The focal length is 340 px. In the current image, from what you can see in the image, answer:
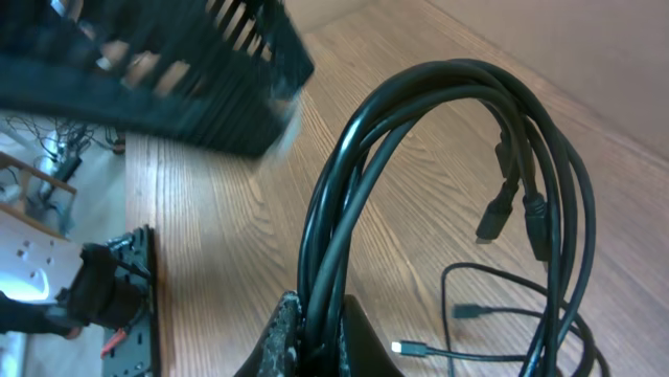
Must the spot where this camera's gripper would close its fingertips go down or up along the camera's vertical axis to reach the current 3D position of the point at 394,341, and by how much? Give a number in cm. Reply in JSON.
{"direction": "down", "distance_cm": 15.3}

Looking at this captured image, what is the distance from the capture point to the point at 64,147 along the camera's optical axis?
238.1cm

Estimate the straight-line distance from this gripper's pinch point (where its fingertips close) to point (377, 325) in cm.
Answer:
36.4

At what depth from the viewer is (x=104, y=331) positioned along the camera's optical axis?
1.574 feet

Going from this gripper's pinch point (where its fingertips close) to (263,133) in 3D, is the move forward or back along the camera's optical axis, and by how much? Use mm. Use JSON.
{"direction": "back", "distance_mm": 29}

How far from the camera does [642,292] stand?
0.38 m

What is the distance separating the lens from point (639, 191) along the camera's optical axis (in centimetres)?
44.5

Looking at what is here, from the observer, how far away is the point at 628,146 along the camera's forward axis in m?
0.48

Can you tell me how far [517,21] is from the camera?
59.9cm

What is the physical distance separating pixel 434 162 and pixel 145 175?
0.58 meters

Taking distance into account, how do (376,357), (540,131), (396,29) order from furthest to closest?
(396,29) → (540,131) → (376,357)

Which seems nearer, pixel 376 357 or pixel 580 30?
pixel 376 357

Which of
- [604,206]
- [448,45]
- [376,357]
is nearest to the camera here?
[376,357]

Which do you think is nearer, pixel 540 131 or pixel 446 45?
pixel 540 131

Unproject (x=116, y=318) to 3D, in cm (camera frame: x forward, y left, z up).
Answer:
(45.3, 29.0, -17.8)

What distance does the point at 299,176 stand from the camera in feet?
1.97

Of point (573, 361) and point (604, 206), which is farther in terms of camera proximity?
point (604, 206)

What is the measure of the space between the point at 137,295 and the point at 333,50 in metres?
0.65

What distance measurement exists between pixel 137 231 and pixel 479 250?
554 millimetres

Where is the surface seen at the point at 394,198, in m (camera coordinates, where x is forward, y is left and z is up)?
(0.528, -0.098, -0.018)

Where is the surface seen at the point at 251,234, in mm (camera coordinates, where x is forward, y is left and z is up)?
(555, 131, -77)

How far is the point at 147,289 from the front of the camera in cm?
50.8

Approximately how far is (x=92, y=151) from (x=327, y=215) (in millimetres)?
2787

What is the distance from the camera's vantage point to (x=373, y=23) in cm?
83.2

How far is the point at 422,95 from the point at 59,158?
2.91 metres

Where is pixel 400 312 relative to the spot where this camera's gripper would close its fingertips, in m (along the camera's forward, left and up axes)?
(0.334, -0.088, -0.124)

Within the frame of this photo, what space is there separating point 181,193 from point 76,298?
11.42 inches
